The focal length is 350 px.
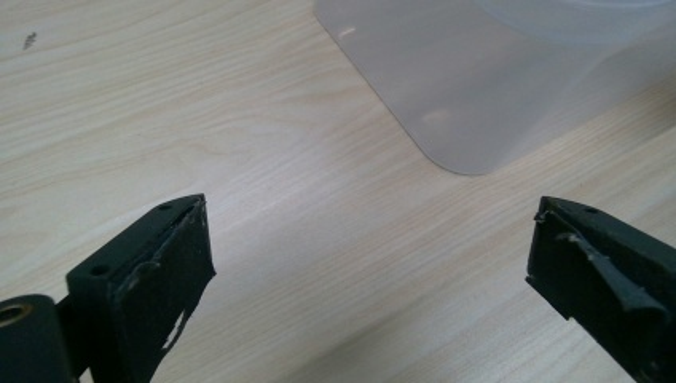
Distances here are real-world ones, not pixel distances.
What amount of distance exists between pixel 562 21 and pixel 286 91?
19.8 cm

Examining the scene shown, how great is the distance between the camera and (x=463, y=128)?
198 millimetres

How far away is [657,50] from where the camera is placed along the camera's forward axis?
0.227m

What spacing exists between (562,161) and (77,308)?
0.708 ft

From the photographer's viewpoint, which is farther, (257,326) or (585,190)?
(585,190)

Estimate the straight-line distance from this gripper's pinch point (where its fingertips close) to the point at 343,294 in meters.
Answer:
0.059

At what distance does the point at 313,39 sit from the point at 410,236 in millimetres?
146

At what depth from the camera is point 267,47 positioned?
0.224 m

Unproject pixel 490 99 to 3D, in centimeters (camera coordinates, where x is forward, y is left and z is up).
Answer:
(20.8, -9.1, 5.5)

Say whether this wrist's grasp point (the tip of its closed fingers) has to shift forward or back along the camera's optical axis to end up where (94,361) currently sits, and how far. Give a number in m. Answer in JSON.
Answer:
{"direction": "back", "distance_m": 0.053}

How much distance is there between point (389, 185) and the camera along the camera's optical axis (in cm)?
18.1

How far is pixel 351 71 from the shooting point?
216mm

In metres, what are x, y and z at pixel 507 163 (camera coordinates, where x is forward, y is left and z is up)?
(0.189, -0.093, 0.015)

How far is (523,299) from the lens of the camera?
15.8 centimetres

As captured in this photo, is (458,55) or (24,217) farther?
(458,55)

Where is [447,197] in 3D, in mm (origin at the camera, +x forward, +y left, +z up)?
(179, -56, -3)

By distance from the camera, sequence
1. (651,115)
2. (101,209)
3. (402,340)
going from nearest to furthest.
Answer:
(402,340)
(101,209)
(651,115)

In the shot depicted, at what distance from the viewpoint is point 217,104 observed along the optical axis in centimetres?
20.2

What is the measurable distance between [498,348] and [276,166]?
0.135 meters

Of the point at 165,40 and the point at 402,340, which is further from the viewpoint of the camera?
the point at 165,40

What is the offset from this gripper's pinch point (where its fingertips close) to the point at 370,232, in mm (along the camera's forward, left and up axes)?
(57, -6, -12)

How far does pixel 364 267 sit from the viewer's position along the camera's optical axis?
0.534 feet

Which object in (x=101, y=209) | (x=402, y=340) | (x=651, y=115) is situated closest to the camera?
(x=402, y=340)

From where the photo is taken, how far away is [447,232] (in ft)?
0.561

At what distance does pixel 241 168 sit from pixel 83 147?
0.089 meters

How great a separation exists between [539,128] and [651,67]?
96 millimetres

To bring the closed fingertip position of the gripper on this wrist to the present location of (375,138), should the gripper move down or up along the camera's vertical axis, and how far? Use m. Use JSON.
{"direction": "up", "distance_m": 0.038}
